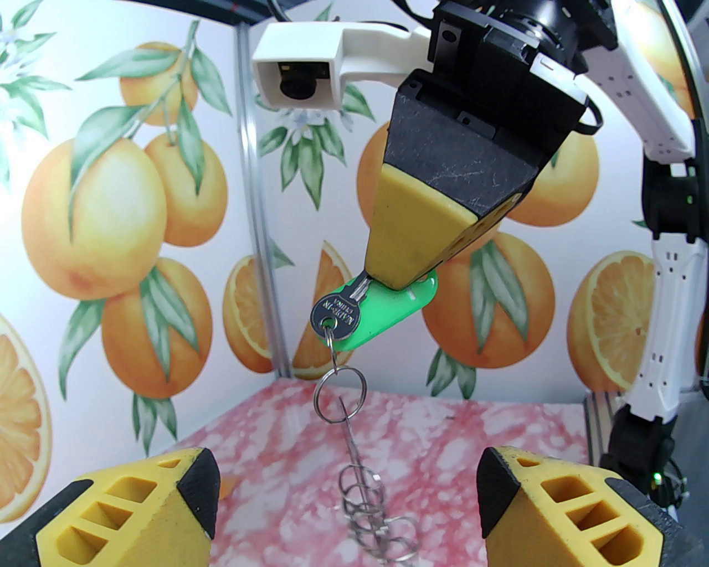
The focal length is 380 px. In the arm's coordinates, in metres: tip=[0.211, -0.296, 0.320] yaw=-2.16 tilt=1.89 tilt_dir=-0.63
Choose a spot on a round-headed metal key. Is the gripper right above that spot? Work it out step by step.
Round-headed metal key: at (335, 320)
Going straight down, the gripper lands: below the picture
Gap right in the picture ≈ 0.007 m
Gap up in the picture ≈ 0.041 m
Picture right, in the arm's axes = (cos(yaw), sin(yaw)) = (cos(-2.16), sin(-2.16)) = (-0.556, -0.831)
Picture up, in the arm's axes = (-sin(yaw), cos(yaw)) = (0.831, -0.556)
Move = gap right · picture right + gap up · picture up = 0.007 · (-0.556, -0.831) + 0.041 · (0.831, -0.556) = (0.030, -0.029) m
New position = tip + move = (0.211, -0.296) + (0.030, -0.029) = (0.241, -0.325) m
Length of the move = √(0.030² + (-0.029)²) = 0.042 m
Lined up (within 0.02 m)? 0.042 ≥ 0.02, so no
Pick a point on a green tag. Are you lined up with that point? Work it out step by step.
Green tag: at (407, 309)
Going straight down, the gripper lands: below the picture
Gap right in the picture ≈ 0.032 m
Gap up in the picture ≈ 0.042 m
Picture right, in the arm's axes = (cos(yaw), sin(yaw)) = (cos(-2.16), sin(-2.16)) = (-0.556, -0.831)
Picture up, in the arm's axes = (-sin(yaw), cos(yaw)) = (0.831, -0.556)
Move = gap right · picture right + gap up · picture up = 0.032 · (-0.556, -0.831) + 0.042 · (0.831, -0.556) = (0.017, -0.050) m
New position = tip + move = (0.211, -0.296) + (0.017, -0.050) = (0.228, -0.346) m
Length of the move = √(0.017² + (-0.050)²) = 0.053 m
Lined up (within 0.02 m)? 0.053 ≥ 0.02, so no
